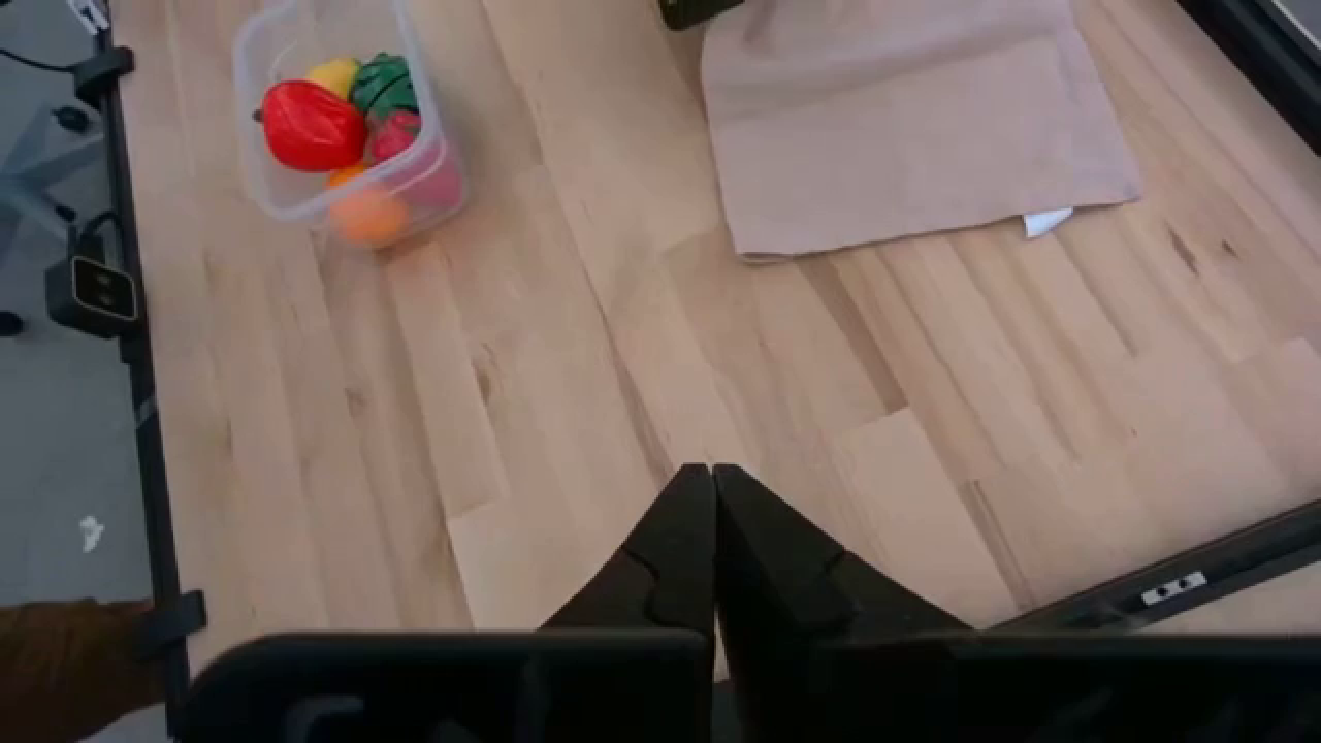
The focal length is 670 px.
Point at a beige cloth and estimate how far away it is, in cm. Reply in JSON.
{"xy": [911, 114], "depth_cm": 40.8}
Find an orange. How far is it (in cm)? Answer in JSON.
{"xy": [368, 215], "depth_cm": 42.6}
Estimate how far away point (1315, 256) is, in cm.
34.9
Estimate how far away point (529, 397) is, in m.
0.42
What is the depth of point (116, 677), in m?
0.44
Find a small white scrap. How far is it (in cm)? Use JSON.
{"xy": [1039, 223], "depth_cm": 37.7}
